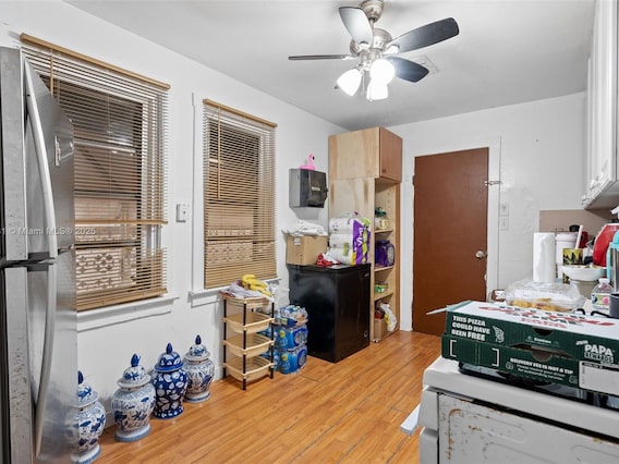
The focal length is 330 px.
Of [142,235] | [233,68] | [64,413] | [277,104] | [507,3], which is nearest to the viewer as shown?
[64,413]

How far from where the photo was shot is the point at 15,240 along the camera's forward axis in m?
0.88

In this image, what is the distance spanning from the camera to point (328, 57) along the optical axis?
1873 mm

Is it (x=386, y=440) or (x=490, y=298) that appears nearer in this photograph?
(x=386, y=440)

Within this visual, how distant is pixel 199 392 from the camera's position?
2257 mm

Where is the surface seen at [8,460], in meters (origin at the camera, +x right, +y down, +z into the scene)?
(-0.82, 0.62, 0.88)

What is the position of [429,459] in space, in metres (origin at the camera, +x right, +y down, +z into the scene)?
(0.29, 0.55, 0.80)

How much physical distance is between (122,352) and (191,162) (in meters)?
1.36

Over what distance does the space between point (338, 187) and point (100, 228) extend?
246cm

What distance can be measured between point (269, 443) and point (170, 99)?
230 centimetres

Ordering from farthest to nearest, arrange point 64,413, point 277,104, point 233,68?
point 277,104, point 233,68, point 64,413

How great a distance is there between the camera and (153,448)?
1773 mm

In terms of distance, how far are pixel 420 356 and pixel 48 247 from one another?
10.0 feet

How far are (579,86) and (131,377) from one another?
13.3 feet

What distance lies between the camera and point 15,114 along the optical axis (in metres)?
0.88

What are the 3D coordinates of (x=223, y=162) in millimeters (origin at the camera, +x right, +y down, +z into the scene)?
(-696, -561, 2649)

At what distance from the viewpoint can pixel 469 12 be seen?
1.86 meters

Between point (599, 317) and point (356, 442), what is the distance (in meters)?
1.46

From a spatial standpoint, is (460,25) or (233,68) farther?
(233,68)

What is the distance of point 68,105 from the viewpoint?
5.92 feet

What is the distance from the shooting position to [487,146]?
342cm

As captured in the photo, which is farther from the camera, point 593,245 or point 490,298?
point 490,298

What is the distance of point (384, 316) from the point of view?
3.69 metres
